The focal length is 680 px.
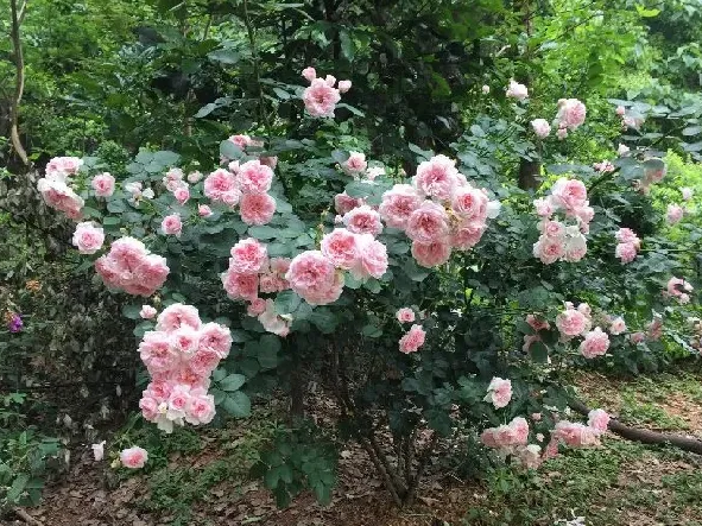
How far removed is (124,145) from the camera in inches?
141

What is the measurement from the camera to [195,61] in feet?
7.58

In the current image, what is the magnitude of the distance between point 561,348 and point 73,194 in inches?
62.7

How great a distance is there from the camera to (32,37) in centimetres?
552

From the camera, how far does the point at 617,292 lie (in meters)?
2.20

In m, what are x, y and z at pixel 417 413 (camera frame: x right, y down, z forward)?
(0.22, 0.50, 2.26)

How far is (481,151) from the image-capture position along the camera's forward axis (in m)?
2.28

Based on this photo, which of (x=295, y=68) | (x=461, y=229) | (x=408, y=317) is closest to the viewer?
(x=461, y=229)

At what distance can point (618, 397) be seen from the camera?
424 cm

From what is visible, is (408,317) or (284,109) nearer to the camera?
(408,317)

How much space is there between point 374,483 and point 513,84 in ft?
5.67

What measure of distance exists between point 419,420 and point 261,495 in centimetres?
93

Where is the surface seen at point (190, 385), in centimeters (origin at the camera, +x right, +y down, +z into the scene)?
(-34, 26, 146)

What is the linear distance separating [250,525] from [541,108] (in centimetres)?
251

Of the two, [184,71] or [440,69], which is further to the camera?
[440,69]

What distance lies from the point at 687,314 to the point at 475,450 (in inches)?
45.7

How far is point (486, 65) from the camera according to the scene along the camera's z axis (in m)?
2.91

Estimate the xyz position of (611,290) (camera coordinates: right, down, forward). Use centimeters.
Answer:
(85, 9, 222)

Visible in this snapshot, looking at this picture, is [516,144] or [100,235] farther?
[516,144]

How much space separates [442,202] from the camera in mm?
1543

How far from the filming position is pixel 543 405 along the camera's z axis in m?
2.28

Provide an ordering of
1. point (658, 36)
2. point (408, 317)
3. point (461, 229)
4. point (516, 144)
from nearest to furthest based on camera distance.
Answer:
point (461, 229), point (408, 317), point (516, 144), point (658, 36)

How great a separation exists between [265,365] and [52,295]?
6.20 feet
